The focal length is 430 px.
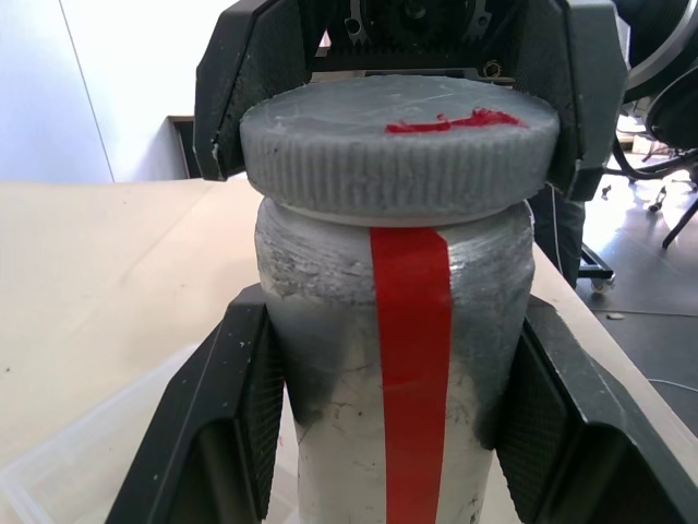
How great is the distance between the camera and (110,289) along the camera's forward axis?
332 millimetres

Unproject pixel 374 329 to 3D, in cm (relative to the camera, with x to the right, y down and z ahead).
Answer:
(0.4, 0.9, 6.0)

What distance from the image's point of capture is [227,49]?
0.218 ft

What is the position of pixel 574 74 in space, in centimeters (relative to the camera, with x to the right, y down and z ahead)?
(3.2, -2.7, 6.1)

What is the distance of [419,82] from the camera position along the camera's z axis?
0.08 meters

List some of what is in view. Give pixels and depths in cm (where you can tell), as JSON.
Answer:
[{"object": "jar", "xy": [326, 360], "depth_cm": 6.6}, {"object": "clear box", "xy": [60, 480]}]

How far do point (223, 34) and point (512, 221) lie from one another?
0.176 feet

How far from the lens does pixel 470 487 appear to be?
0.08 m

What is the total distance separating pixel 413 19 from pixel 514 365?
9.6 cm

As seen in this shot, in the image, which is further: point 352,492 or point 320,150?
point 352,492

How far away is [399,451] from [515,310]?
1.19 inches

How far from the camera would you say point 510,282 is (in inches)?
2.43

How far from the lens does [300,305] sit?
64 mm

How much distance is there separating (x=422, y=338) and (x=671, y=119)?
269 mm

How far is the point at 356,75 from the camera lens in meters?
0.13

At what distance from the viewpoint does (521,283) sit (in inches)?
2.50
